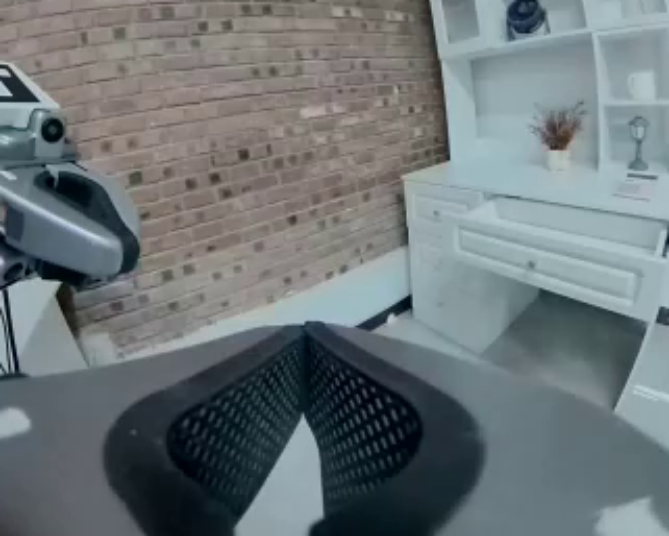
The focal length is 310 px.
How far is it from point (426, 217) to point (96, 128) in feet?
4.217

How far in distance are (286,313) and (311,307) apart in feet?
0.386

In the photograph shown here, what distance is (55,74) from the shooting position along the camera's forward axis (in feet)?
1.972

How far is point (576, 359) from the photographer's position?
1217 mm

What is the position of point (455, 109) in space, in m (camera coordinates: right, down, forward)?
(0.632, -0.767, 1.401)

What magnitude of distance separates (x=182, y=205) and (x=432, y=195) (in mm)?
966

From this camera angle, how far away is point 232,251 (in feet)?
3.787

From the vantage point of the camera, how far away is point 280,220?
1223mm

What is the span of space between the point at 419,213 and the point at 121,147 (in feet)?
3.884

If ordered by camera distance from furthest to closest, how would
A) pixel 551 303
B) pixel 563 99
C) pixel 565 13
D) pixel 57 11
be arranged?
1. pixel 551 303
2. pixel 563 99
3. pixel 565 13
4. pixel 57 11

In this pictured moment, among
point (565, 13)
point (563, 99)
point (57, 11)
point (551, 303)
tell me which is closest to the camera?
point (57, 11)

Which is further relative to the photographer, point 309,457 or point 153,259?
point 309,457

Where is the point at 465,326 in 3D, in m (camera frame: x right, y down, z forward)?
(0.574, 0.273, 1.389)

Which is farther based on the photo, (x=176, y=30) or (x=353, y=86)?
(x=353, y=86)

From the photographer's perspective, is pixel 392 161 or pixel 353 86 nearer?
pixel 353 86

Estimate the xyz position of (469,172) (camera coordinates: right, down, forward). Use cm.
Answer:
(59.1, -38.7, 126.0)

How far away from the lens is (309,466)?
3.560 ft

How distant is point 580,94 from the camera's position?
41.13 inches

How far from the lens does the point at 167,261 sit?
1.031 metres

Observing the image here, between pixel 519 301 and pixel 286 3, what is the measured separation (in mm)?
1706

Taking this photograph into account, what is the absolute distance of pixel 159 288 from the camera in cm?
104.9

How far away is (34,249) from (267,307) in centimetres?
120.0

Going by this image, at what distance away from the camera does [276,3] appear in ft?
2.869
